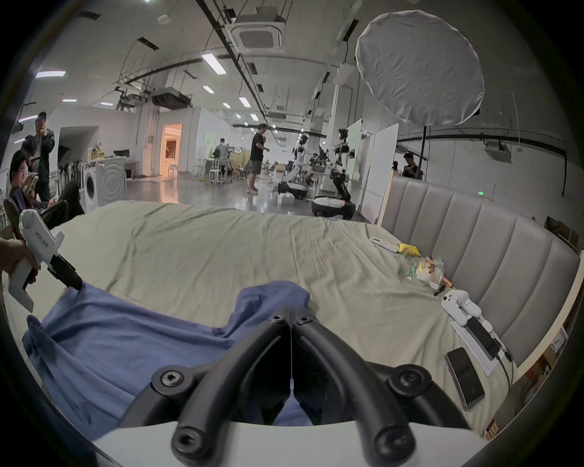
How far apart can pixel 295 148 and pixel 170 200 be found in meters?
3.012

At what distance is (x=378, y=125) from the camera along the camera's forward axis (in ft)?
18.034

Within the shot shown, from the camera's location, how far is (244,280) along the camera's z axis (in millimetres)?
407

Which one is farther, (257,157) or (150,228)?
(257,157)

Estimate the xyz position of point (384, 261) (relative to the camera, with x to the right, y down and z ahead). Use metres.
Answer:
(0.351, 0.107, 0.591)

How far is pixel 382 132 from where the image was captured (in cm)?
253.3

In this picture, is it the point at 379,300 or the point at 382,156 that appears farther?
the point at 382,156

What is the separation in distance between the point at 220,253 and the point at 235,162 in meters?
6.598

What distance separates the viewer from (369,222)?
2.899 metres

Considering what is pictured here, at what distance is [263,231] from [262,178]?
606.2 centimetres

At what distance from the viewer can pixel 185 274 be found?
1.230ft

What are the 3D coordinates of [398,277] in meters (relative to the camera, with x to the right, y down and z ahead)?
(0.356, 0.145, 0.494)

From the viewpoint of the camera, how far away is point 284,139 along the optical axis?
6421 mm

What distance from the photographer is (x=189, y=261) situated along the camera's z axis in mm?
426

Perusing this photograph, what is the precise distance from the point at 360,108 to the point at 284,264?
21.873ft

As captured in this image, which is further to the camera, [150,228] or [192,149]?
[192,149]

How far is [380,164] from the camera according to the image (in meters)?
2.622

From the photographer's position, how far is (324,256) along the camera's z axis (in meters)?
0.582

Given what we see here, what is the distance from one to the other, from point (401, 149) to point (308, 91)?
17.552ft

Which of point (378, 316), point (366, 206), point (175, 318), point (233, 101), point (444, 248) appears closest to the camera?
point (175, 318)

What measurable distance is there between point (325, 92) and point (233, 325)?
7627mm

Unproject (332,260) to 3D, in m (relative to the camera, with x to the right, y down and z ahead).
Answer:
(0.137, 0.091, 0.566)

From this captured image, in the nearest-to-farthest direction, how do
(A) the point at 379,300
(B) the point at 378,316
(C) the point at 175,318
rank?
(C) the point at 175,318 < (B) the point at 378,316 < (A) the point at 379,300
